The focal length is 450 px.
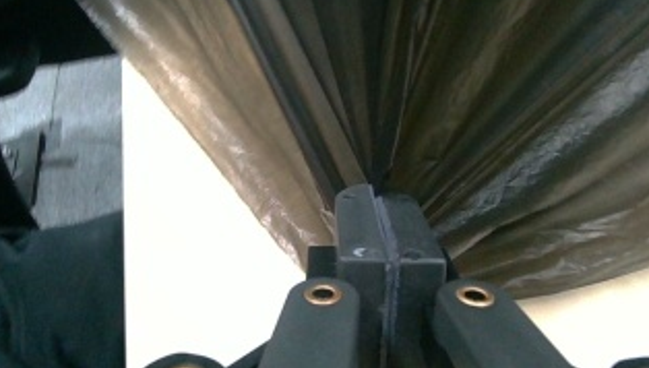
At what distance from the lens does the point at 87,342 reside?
279 millimetres

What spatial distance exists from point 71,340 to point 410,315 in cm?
27.5

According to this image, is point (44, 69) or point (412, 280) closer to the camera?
point (412, 280)

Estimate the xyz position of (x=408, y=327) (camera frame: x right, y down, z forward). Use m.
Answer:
(0.015, 0.026, 0.081)

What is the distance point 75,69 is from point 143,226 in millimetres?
1612

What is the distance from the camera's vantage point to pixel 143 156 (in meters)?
0.253

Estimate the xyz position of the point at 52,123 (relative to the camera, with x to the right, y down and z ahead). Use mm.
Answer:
(-848, -190, 1399)

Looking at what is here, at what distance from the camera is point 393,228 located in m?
0.090

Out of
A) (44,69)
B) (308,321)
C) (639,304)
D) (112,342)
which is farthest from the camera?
(44,69)

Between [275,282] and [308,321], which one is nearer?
[308,321]

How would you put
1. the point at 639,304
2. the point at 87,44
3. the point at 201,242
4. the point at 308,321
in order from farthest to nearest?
1. the point at 87,44
2. the point at 201,242
3. the point at 639,304
4. the point at 308,321

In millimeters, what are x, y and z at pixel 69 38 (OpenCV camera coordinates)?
(-678, -387, 1193)

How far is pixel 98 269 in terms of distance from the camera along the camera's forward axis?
298 mm

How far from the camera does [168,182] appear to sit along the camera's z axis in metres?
0.237

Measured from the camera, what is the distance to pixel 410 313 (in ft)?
0.262

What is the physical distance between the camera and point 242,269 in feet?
0.644

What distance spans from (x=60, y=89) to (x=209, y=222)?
5.137 feet

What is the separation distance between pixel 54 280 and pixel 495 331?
1.031ft

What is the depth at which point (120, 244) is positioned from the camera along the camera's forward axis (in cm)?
30.8

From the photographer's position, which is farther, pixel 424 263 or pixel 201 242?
pixel 201 242

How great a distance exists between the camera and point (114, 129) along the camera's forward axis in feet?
4.420

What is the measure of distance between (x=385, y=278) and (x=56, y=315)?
11.19 inches

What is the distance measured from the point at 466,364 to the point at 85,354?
285 millimetres
